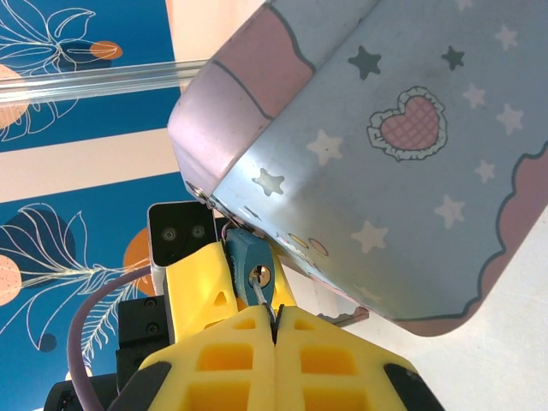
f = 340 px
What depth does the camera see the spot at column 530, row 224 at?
0.077 meters
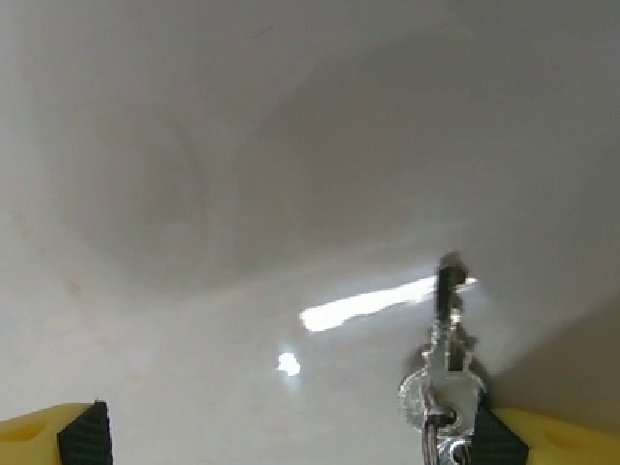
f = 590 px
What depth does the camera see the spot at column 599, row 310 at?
0.080 meters
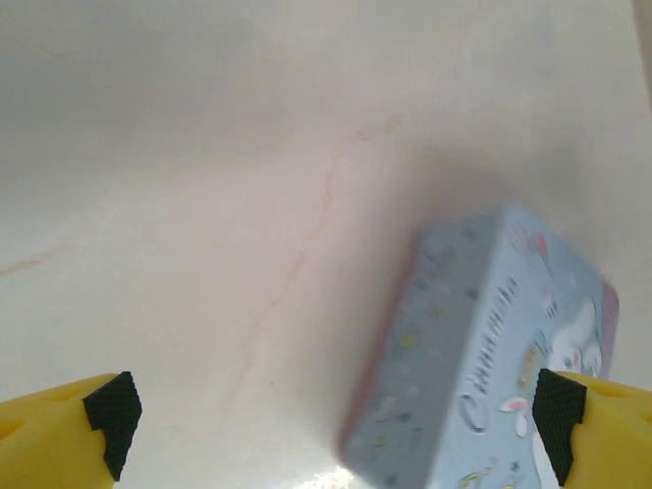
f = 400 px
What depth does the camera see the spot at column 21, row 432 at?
0.066 meters
